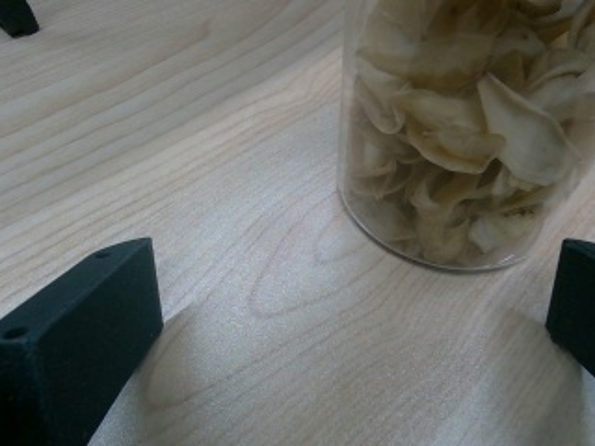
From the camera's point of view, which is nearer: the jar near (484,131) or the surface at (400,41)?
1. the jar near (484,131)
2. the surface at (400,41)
2
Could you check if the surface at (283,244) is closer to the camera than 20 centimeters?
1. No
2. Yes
2
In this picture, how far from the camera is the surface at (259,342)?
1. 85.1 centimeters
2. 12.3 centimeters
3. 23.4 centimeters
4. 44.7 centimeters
2
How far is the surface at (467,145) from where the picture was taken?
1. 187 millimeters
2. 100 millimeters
2
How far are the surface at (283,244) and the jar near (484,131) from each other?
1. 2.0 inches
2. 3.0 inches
2
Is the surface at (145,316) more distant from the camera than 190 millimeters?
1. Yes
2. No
2
